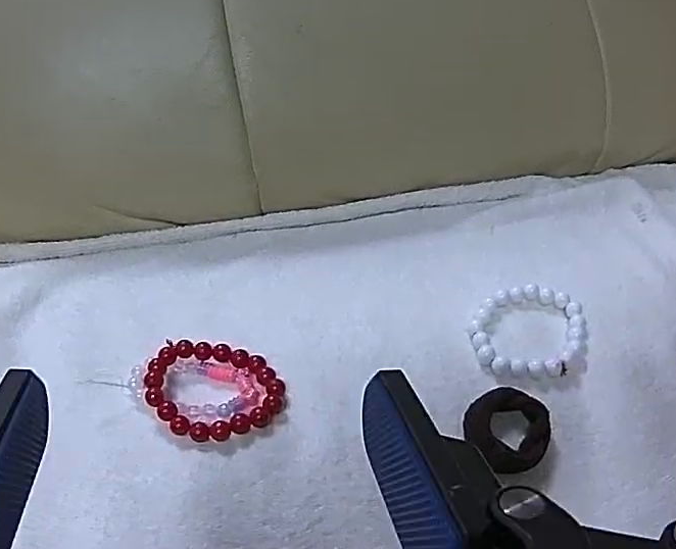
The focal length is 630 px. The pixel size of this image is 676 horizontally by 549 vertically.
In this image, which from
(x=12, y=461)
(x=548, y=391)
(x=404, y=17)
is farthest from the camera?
(x=404, y=17)

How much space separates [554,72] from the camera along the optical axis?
0.416 metres

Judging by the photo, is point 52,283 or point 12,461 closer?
point 12,461

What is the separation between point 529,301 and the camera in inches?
13.37

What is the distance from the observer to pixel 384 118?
39.3 centimetres

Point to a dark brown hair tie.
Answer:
(505, 430)

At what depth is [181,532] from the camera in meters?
0.232

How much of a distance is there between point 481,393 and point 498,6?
0.265 metres

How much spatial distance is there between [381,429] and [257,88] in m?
0.300

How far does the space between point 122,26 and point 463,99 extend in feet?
0.752

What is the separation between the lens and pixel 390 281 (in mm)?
357

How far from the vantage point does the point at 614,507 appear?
0.245 metres

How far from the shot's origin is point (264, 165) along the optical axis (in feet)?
1.257

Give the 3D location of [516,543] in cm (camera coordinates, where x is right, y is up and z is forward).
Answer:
(2.6, -3.6, 7.8)

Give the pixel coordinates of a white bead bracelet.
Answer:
[526, 335]

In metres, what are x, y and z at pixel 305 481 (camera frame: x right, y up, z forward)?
(-0.011, -0.087, 0.254)

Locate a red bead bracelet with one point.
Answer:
(218, 406)

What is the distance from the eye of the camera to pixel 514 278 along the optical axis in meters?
0.356

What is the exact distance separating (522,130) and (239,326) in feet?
0.789

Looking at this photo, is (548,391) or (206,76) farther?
(206,76)
